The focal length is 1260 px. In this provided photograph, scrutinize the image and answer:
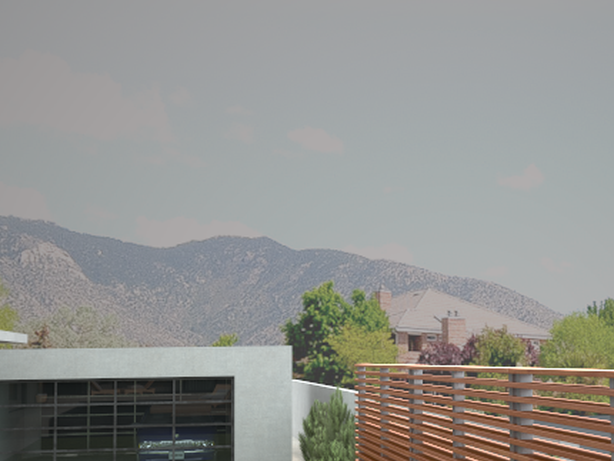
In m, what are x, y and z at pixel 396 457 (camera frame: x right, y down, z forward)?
(0.84, 2.14, 11.86)

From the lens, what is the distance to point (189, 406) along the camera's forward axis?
93.1 feet

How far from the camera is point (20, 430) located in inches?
1102

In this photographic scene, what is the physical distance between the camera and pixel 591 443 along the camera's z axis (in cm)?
603

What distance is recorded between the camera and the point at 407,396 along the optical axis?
11250 mm

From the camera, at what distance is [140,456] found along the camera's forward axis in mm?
28189

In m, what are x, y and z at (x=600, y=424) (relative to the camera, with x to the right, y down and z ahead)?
(1.40, 0.93, 5.91)

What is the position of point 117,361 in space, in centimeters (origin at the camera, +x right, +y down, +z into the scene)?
(-408, 287, 2820)

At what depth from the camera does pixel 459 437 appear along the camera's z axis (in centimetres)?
914

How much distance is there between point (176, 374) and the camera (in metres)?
28.3

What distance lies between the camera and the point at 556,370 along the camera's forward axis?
6.64m

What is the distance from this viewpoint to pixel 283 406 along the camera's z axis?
28.4 meters
